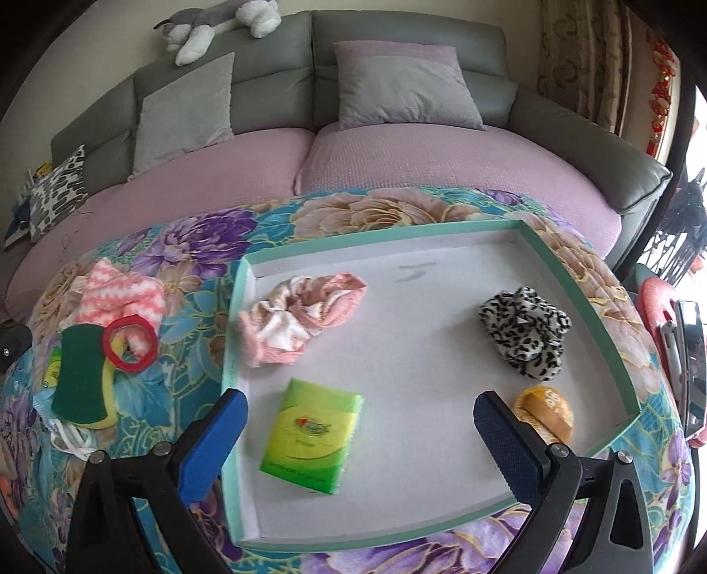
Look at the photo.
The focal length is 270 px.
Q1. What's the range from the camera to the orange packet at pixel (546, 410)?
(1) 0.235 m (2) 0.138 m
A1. 2

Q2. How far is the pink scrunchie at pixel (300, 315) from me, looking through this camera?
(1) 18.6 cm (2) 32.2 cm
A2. 1

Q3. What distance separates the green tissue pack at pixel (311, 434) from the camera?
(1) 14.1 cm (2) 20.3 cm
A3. 1

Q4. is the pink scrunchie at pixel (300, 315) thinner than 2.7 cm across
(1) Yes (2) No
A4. 2

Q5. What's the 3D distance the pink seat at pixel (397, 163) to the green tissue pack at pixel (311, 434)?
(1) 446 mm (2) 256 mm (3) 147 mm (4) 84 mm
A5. 1

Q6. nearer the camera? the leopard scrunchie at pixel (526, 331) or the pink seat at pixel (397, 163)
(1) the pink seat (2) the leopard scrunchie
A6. 2

